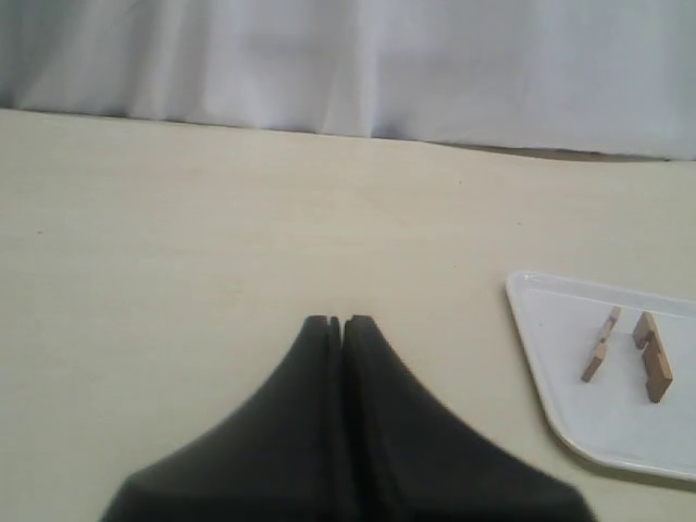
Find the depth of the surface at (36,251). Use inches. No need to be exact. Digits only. 16
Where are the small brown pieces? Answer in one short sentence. The small brown pieces are on the white tray.
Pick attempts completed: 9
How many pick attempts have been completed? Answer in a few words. 9 pick attempts
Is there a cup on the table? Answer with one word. No
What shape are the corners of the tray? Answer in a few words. Rounded
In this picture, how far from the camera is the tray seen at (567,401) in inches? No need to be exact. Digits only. 15
